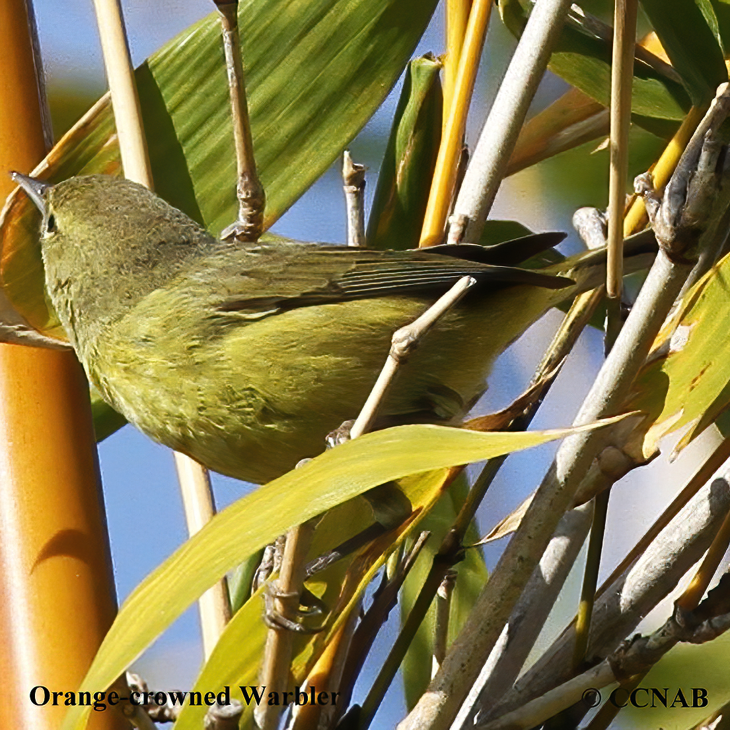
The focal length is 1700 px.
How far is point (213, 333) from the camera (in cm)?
28.9
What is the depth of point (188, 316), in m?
0.293
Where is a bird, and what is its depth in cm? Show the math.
Pixel: (268, 326)
Opposite edges: (49, 296), (517, 335)
Apparent size = √((517 - 49)² + (335 - 296)²) = 470 px
Real size ≈ 8.2 cm
Distance from the camera = focal length · real size / apparent size = 1700 · 8.2 / 470 = 29.7 cm
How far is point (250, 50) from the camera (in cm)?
30.9
